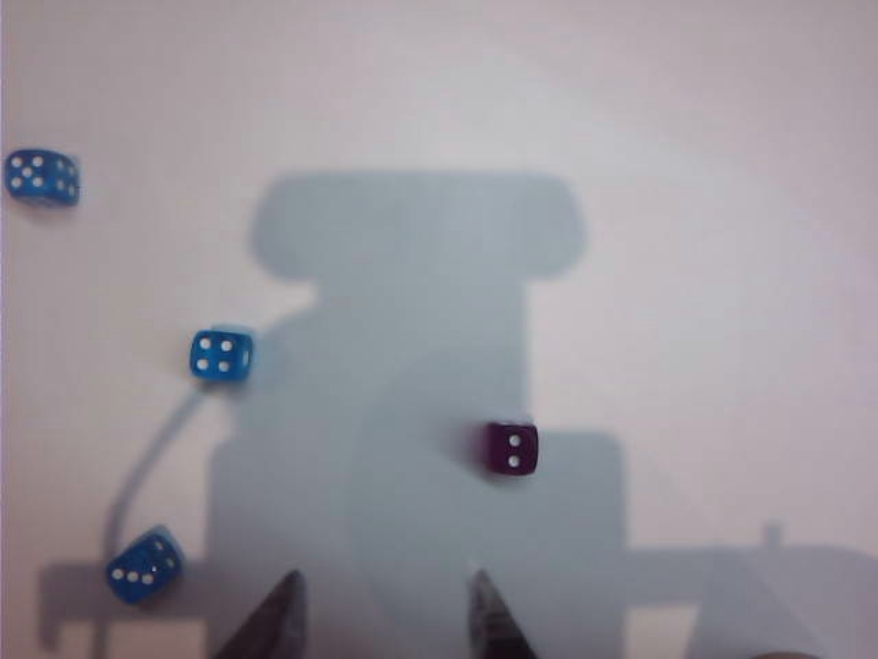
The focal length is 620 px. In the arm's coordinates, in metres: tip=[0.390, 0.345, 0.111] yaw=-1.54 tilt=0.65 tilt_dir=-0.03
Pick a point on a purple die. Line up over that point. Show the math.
Purple die: pixel (511, 448)
Where the gripper would land: (403, 499)
Gap right in the picture ≈ 0.025 m
Gap up in the picture ≈ 0.014 m
Picture right, in the arm's axes = (cos(yaw), sin(yaw)) = (cos(-1.54), sin(-1.54)) = (0.031, -1.000)
Picture up, in the arm's axes = (-sin(yaw), cos(yaw)) = (1.000, 0.031)
Move = gap right * picture right + gap up * picture up = 0.025 * (0.031, -1.000) + 0.014 * (1.000, 0.031) = (0.015, -0.025) m
Goal = tip + move = (0.390, 0.345) + (0.015, -0.025) = (0.405, 0.320) m
Length of the move = sqrt(0.015^2 + (-0.025)^2) = 0.029 m
Lined up to begin with (within 0.02 m)? 0.029 >= 0.02, so no
